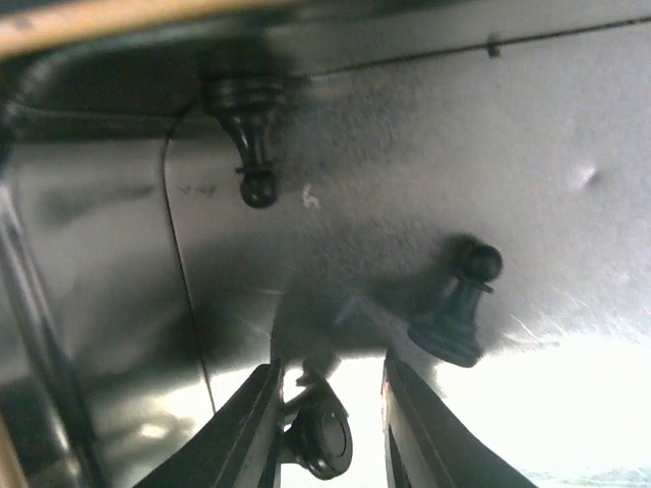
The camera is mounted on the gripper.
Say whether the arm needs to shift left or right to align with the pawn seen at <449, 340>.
Right
